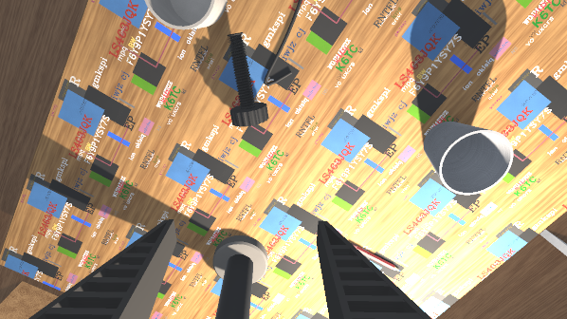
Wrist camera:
Operator: Is pixel (511, 21) sitting left or right of the fingertips?
Robot: right
Operator: How far should the end effector advance along its axis to be level with the cup @ (467, 157) in centimetres? Digits only.
Robot: 30.5
Operator: what is distance of pixel (511, 21) to the camera
I need it in centimetres. Digits only.
Robot: 39.7
